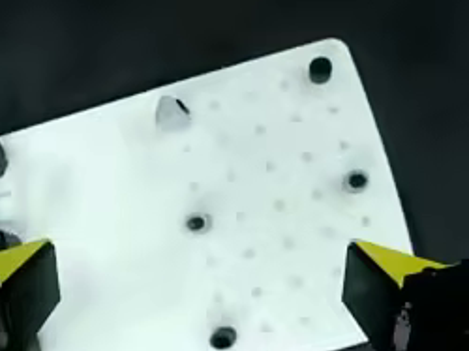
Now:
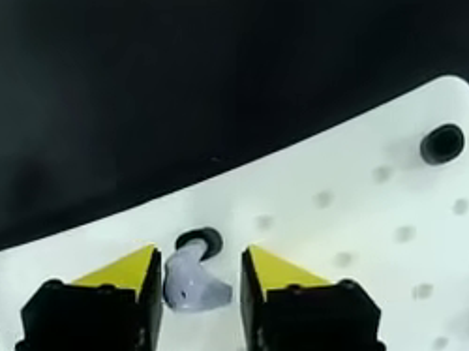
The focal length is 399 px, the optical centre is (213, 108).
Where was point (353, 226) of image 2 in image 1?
[265, 111]
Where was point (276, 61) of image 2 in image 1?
[235, 22]
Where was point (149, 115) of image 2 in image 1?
[154, 45]
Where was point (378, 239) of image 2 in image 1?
[280, 121]
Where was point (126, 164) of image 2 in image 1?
[135, 72]
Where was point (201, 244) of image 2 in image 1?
[180, 109]
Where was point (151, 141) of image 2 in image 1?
[153, 60]
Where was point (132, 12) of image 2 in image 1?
out of view
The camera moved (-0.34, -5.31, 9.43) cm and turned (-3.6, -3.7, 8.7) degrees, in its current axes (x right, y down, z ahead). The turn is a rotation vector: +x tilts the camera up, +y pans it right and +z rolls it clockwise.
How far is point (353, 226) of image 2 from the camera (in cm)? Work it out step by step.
Same point in image 1: (265, 111)
Lens distortion: too large to triangulate
Depth by eye ≈ 11.4 cm
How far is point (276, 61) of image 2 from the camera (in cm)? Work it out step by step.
Same point in image 1: (235, 22)
Lens distortion: small
Without the rotation = (235, 22) rotated by (3.6, 3.7, -8.7) degrees = (246, -9)
Parallax in y = -9 - 61 = -70 px
Pixels from centre = -9 - 108 = -117 px
Depth = (focal length * move down - pixels from centre * move ahead) / parallax = (399 * (-5.31) - (-117) * 9.43) / (-70) = (-2118.69 - (-1103.31)) / (-70) = -1015.38 / (-70) = 14.5 cm
